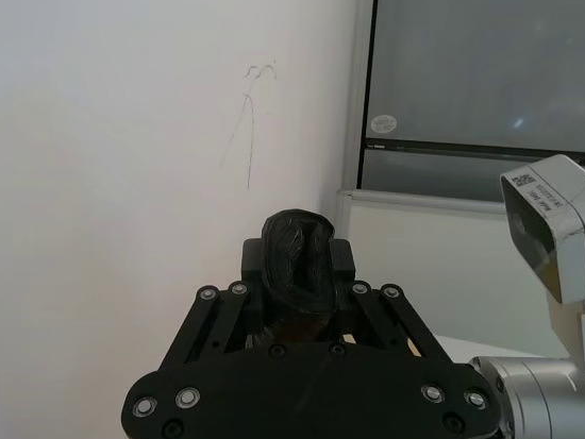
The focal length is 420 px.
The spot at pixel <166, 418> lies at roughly 9.7 centimeters from the camera.
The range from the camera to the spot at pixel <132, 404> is 10.0 centimeters.
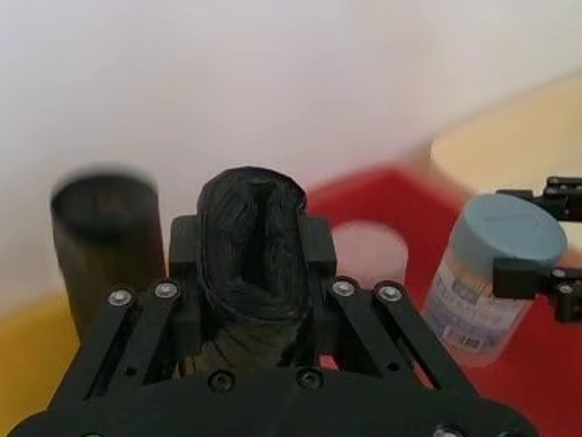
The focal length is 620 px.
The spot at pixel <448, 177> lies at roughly 47.7 centimeters from the camera.
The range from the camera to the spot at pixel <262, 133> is 39.6 centimeters.
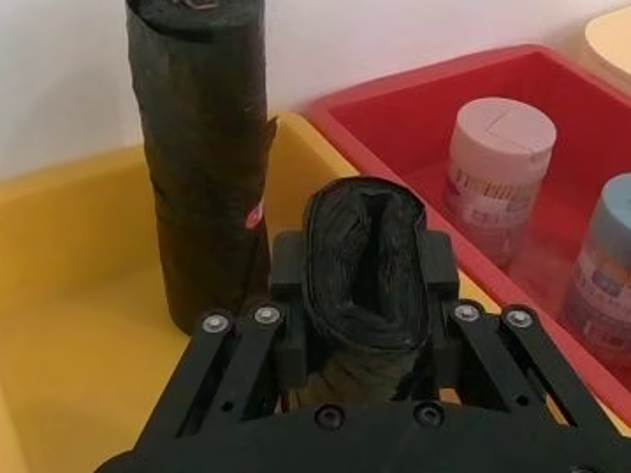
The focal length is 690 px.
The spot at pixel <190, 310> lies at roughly 33.1 centimeters from the camera.
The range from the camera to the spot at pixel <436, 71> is 41.4 centimeters.
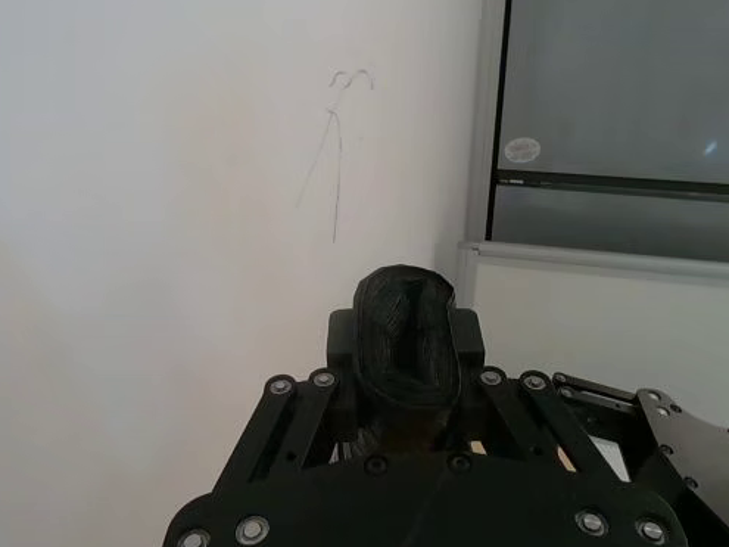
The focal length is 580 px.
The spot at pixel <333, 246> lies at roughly 58.2 centimeters from the camera.
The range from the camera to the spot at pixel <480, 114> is 143.5 centimeters.
